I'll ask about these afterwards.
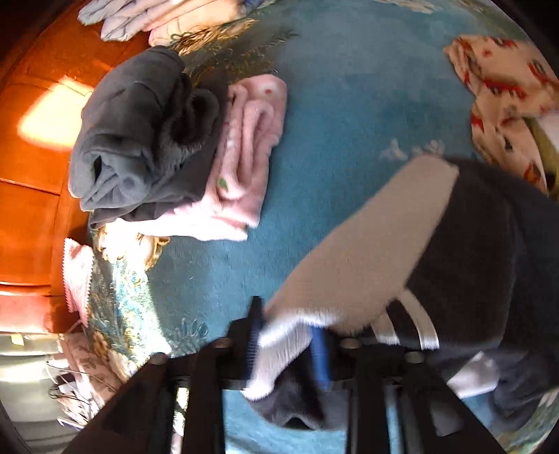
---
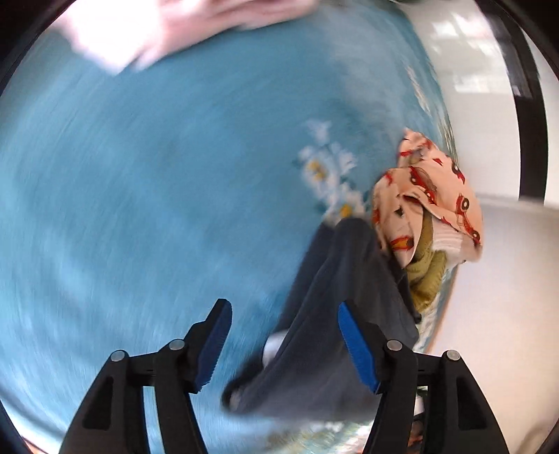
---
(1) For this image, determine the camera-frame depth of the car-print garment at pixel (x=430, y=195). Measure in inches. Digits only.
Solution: 10.1
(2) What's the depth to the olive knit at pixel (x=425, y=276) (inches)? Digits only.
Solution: 11.3
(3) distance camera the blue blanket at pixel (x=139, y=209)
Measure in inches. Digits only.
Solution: 4.8
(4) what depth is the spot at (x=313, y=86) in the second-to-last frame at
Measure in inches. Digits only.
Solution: 9.0
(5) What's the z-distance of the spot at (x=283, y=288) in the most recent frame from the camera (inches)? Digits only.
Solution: 7.8
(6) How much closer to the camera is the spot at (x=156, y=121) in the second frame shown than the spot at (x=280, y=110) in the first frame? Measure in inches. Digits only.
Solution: 3.7
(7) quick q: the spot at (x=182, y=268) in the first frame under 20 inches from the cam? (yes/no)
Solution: yes
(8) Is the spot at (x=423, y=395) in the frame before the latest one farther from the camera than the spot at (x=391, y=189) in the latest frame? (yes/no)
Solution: no
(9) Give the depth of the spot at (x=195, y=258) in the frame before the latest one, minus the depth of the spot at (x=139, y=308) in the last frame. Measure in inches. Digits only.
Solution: 5.3
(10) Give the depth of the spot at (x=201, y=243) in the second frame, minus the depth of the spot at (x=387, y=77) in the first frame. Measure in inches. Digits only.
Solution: -1.7
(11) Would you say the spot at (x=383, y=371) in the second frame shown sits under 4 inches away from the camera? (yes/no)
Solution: yes
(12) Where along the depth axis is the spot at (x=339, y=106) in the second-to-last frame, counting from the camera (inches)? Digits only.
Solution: 8.4
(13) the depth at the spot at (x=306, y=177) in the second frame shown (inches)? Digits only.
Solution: 8.0
